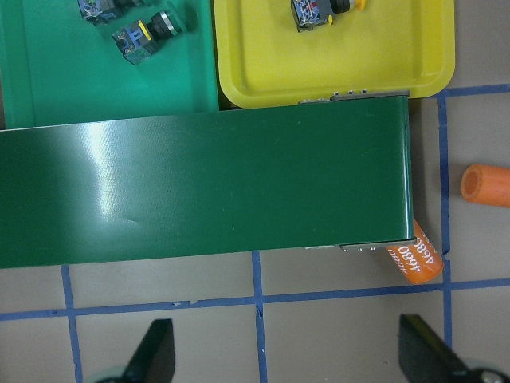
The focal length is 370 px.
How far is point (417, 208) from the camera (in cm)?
45.6
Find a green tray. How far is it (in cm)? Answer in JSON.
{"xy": [66, 75], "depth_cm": 44.9}
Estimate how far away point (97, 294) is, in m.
0.48
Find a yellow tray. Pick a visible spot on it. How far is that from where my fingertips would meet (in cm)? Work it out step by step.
Where the fingertips would meet: at (283, 325), depth ~ 16.0 cm
Yellow tray: at (394, 45), depth ~ 43.7 cm
Forward = object depth - fingertip depth = 43.7 - 16.0 = 27.7 cm
Right of the fingertips ~ 15.0 cm
Down from the fingertips ~ -23.0 cm
Straight-line distance = sqrt(forward**2 + right**2 + down**2) = sqrt(27.7**2 + 15.0**2 + (-23.0)**2) = 39.0 cm
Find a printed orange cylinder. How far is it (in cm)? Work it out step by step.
Position in the image: (418, 261)
Edges: (398, 267), (431, 244)
Apparent size = sqrt((431 - 398)**2 + (267 - 244)**2) = 40 px
Physical size ~ 4.5 cm
Depth = focal length * physical size / apparent size = 370 * 4.5 / 40 = 41.6 cm
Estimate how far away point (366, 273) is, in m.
0.47
